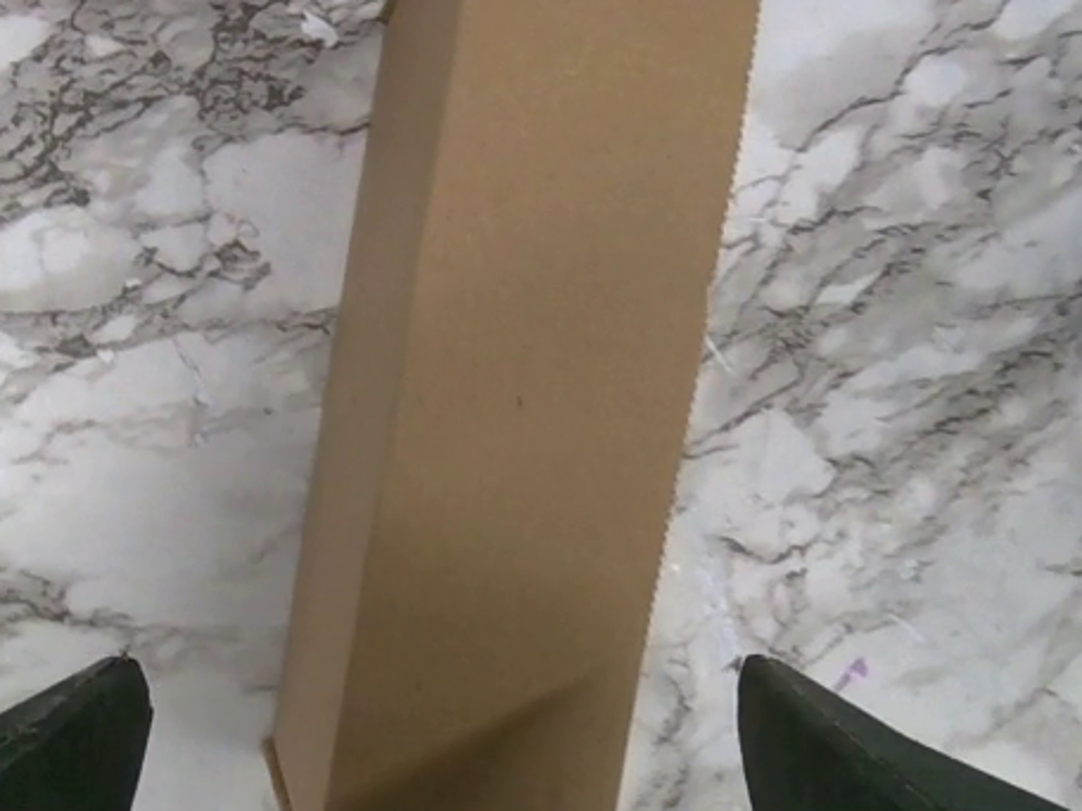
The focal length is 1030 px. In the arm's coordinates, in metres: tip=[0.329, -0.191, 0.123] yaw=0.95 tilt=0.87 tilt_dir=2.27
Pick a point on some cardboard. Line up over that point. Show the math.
Cardboard: pixel (558, 98)
Where the gripper would land: (418, 667)
Offset right in the image ≈ 0.020 m
Offset up in the image ≈ 0.088 m
Image right, in the arm's axes = (cos(yaw), sin(yaw)) = (cos(0.95), sin(0.95)) = (0.582, 0.813)
Image up, in the arm's axes = (-sin(yaw), cos(yaw)) = (-0.813, 0.582)
Move = offset right × image right + offset up × image up = 0.020 × (0.582, 0.813) + 0.088 × (-0.813, 0.582) = (-0.060, 0.067) m
Goal = tip + move = (0.329, -0.191) + (-0.060, 0.067) = (0.269, -0.124) m
Distance to move = √((-0.060)² + 0.067²) = 0.090 m
Lined up before the move (within 0.02 m)? 0.090 ≥ 0.02, so no
